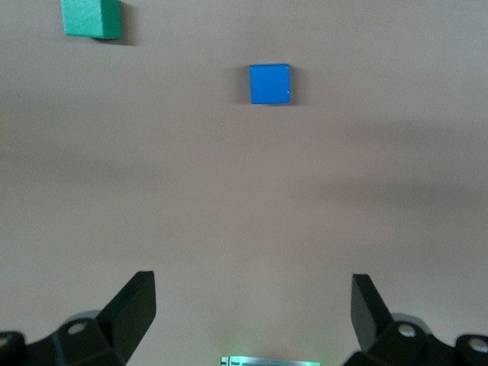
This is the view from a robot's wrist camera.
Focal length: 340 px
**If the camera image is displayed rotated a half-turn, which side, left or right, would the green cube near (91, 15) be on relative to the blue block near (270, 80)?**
Right

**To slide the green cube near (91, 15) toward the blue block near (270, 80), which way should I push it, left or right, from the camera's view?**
Right

